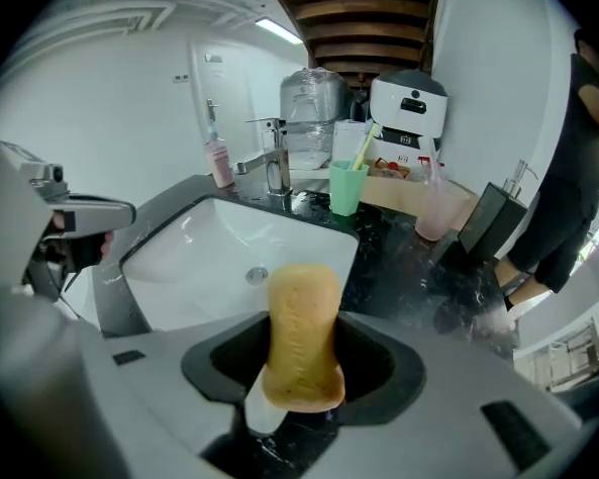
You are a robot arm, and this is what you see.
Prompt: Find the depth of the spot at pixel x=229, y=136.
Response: 84 in

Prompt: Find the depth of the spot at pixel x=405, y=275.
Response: 7 in

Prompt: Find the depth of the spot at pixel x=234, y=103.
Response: 75 in

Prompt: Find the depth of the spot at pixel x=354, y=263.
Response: 8 in

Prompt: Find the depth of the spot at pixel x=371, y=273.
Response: 8 in

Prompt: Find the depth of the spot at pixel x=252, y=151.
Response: 105 in

